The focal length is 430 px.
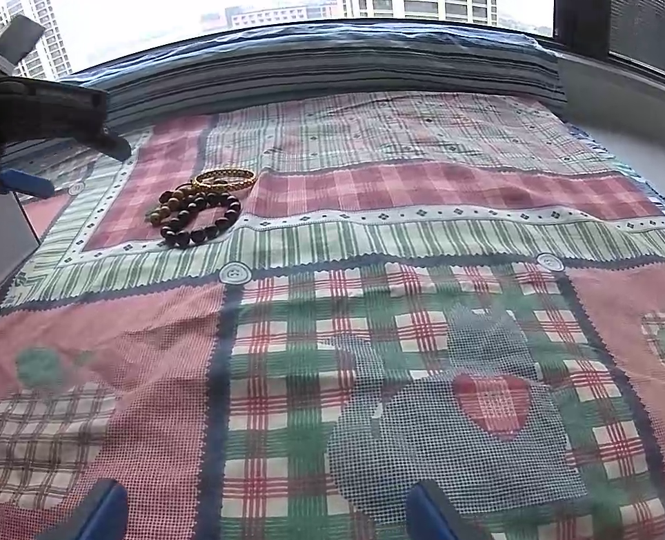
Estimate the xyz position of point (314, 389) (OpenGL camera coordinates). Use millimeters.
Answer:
(-9, -64, -223)

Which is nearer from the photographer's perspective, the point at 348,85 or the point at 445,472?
the point at 445,472

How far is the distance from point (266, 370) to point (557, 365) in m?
0.177

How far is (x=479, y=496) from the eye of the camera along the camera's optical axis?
16.8 centimetres

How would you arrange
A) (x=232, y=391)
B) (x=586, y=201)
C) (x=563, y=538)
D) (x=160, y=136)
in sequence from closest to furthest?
(x=563, y=538) → (x=232, y=391) → (x=586, y=201) → (x=160, y=136)

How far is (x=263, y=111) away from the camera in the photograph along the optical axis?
24.09 inches

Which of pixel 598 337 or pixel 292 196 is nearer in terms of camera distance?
pixel 598 337

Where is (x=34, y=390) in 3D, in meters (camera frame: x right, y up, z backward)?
(-0.205, -0.074, -0.231)

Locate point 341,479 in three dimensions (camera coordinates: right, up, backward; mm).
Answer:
(6, -97, -182)

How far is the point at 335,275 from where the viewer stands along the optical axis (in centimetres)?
30.4

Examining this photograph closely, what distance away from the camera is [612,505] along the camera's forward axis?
157 mm

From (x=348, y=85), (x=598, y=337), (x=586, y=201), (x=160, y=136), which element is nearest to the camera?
(x=598, y=337)

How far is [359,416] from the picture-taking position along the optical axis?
209 millimetres

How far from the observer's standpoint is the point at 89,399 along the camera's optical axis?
0.224m

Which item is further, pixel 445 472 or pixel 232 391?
pixel 232 391

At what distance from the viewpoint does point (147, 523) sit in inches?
6.42

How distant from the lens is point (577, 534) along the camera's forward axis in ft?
0.489

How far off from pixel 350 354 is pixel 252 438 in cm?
7.5

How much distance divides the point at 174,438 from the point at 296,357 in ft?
0.273

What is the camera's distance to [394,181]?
1.342 ft

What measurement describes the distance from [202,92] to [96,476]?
1.984 feet

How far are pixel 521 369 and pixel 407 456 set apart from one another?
0.094 meters

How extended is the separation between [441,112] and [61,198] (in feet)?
1.741
